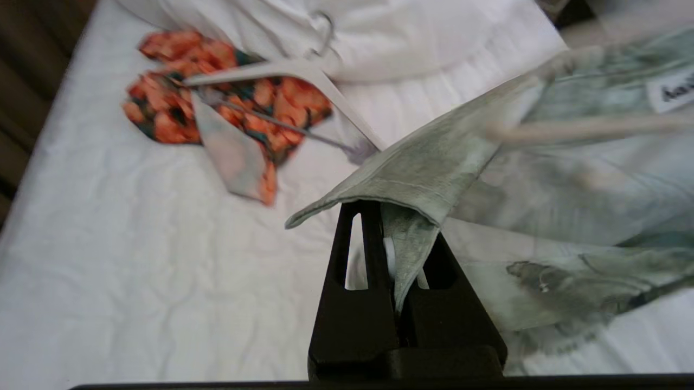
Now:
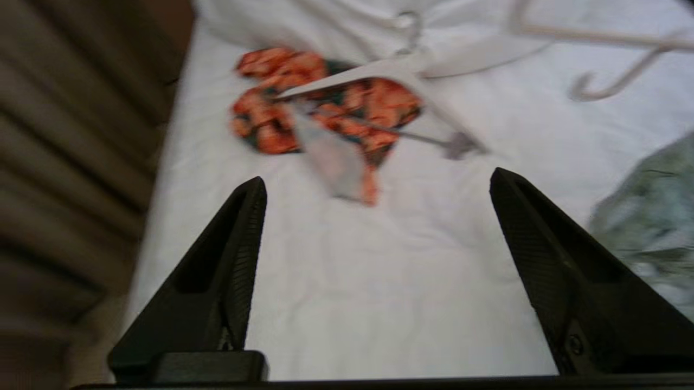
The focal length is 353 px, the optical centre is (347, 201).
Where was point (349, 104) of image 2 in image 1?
[256, 99]
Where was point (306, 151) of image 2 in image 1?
[204, 144]
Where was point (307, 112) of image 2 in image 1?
[211, 103]
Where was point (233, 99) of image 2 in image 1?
[132, 80]
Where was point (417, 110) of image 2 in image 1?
[326, 113]
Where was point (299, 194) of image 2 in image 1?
[193, 188]
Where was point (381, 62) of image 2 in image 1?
[292, 60]
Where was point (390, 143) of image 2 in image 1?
[296, 143]
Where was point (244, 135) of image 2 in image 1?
[138, 121]
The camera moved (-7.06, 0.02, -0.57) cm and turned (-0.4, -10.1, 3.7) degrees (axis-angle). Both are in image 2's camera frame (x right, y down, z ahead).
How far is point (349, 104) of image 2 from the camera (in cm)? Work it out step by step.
Same point in image 1: (256, 99)
Lens distortion: small
Without the rotation = (256, 99) rotated by (0.4, 10.1, -3.7) degrees = (314, 103)
Disparity in x = 314 - 349 = -35 px
Pixels from centre = 314 - 347 = -33 px
Depth = (focal length * move right - pixels from centre * move ahead) / disparity = (353 * (-7.06) - (-33) * (-0.57)) / (-35) = (-2492.18 - 18.81) / (-35) = -2510.99 / (-35) = 71.7 cm
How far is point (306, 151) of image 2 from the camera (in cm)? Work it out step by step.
Same point in image 1: (204, 144)
Lens distortion: small
Without the rotation = (204, 144) rotated by (0.4, 10.1, -3.7) degrees = (269, 151)
Disparity in x = 269 - 306 = -37 px
Pixels from centre = 269 - 347 = -78 px
Depth = (focal length * move right - pixels from centre * move ahead) / disparity = (353 * (-7.06) - (-78) * (-0.57)) / (-37) = (-2492.18 - 44.46) / (-37) = -2536.64 / (-37) = 68.6 cm
